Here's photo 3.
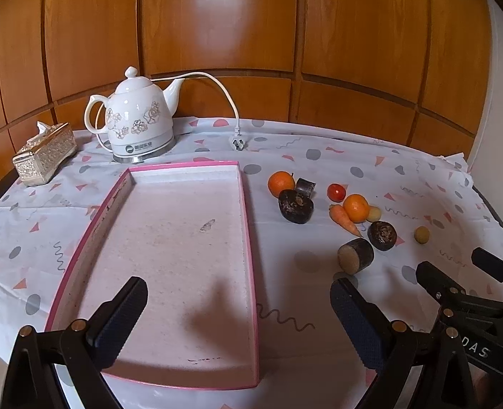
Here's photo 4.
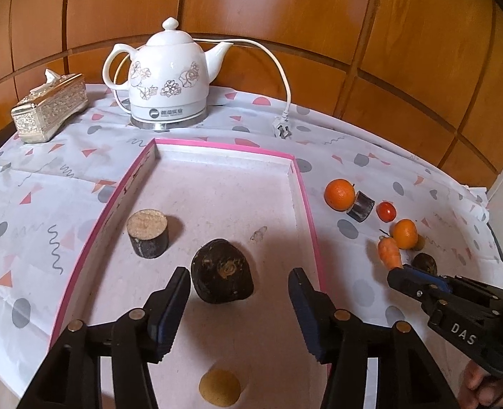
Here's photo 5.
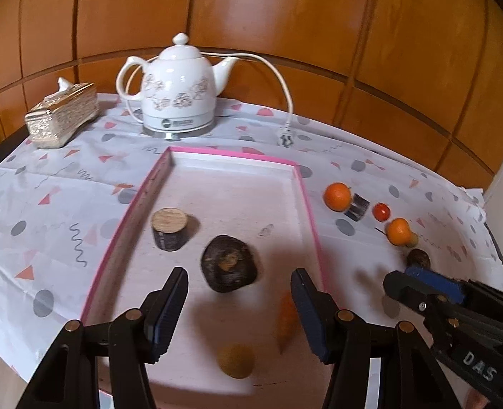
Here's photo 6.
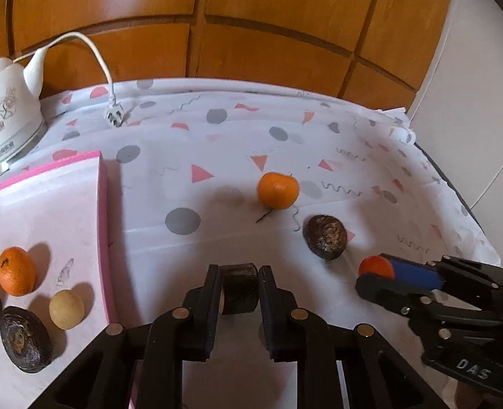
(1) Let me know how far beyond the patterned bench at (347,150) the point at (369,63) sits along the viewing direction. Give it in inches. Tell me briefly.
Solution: Close to 3.1 in.
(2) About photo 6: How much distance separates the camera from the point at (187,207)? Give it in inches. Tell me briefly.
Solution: Around 7.6 in.
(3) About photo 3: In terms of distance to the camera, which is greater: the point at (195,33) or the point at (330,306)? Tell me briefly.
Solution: The point at (195,33), I'd say.
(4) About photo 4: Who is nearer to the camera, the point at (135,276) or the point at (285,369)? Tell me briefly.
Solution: The point at (285,369).
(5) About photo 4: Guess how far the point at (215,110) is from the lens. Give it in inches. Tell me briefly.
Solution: 16.5 in.
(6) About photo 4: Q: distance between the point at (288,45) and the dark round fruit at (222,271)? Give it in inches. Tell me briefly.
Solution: Looks like 17.4 in.
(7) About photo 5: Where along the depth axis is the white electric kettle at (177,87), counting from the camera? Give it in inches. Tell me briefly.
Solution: Approximately 12.3 in.
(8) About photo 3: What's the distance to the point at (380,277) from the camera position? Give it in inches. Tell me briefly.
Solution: The point at (380,277) sits about 8.4 in away.
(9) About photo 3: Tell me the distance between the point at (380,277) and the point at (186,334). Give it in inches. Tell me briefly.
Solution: Approximately 8.5 in.
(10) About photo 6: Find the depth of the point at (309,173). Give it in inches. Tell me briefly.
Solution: Approximately 11.1 in.
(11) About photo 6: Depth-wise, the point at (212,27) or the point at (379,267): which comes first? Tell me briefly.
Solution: Closer: the point at (379,267)
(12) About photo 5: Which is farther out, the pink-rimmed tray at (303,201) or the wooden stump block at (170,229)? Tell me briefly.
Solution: The pink-rimmed tray lies farther out.
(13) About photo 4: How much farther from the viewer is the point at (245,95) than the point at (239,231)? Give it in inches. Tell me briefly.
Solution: The point at (245,95) is 8.3 in farther back.
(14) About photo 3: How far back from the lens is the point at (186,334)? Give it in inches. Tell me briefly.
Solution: Close to 6.1 in.
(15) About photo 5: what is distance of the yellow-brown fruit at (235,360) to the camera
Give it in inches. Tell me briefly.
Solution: Depth: 4.7 in.
